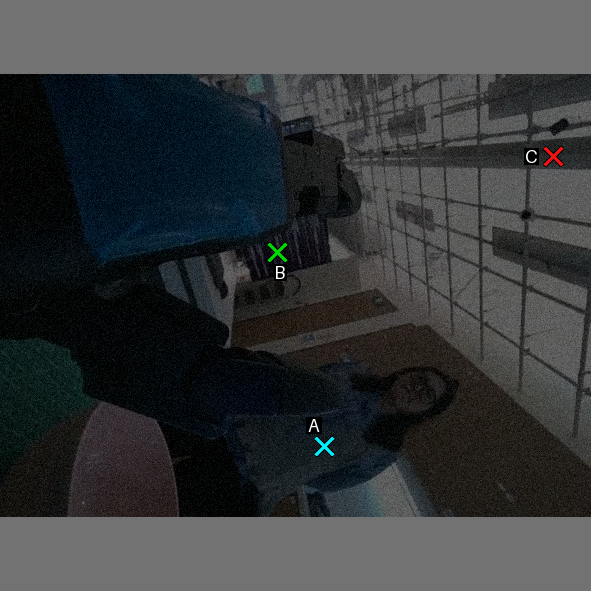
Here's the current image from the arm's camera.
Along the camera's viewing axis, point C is 2404 mm out.
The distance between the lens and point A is 1144 mm.
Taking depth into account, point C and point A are 2510 mm apart.
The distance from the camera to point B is 1414 mm.
